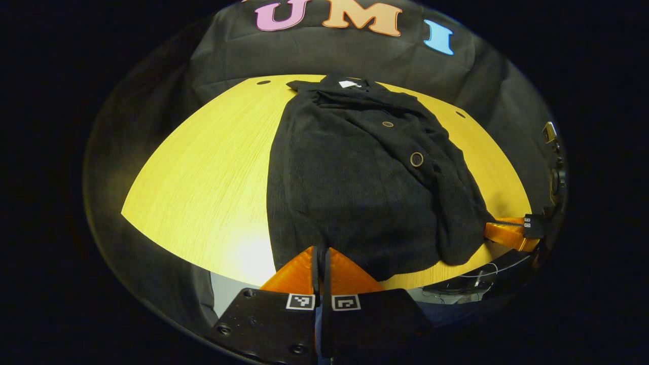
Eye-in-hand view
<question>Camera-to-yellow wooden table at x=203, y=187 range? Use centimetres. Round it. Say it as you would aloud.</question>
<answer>Seventeen centimetres.</answer>
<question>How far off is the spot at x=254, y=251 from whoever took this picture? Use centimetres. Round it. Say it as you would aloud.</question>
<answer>Thirteen centimetres.</answer>
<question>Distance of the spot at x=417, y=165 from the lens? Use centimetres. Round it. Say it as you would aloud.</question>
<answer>Eighteen centimetres.</answer>
